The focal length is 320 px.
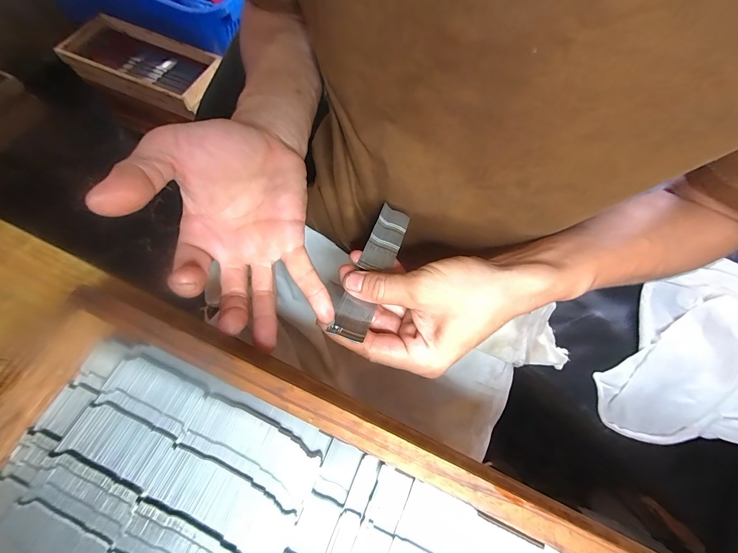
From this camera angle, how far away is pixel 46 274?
0.23 m

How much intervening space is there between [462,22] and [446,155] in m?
0.10

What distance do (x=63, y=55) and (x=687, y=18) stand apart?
148.5 centimetres

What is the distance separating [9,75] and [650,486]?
2192mm

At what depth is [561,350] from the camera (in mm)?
589

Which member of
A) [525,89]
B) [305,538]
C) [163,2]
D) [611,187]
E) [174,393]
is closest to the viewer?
[305,538]

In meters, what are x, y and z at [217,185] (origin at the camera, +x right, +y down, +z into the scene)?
(-0.103, -0.062, 0.216)

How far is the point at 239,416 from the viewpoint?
16.6 centimetres

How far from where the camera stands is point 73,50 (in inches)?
39.43

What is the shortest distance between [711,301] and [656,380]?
0.21 metres

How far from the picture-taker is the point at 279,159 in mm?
234

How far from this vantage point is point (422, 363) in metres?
0.22

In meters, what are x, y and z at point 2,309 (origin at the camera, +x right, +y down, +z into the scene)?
(-0.252, 0.023, 0.220)

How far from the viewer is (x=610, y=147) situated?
20.9 centimetres

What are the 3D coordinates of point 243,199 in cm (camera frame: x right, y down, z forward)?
(-9.1, -5.6, 23.2)

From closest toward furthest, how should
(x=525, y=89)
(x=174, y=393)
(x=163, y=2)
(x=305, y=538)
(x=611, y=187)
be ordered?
(x=305, y=538)
(x=174, y=393)
(x=525, y=89)
(x=611, y=187)
(x=163, y=2)

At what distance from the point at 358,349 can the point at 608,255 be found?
0.20 metres

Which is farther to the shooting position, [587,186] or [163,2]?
[163,2]

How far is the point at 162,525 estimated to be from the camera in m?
0.15

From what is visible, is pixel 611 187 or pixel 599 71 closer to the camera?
pixel 599 71

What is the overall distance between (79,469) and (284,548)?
105 mm

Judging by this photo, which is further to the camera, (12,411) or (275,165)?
(275,165)

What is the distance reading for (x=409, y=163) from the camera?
0.978 feet
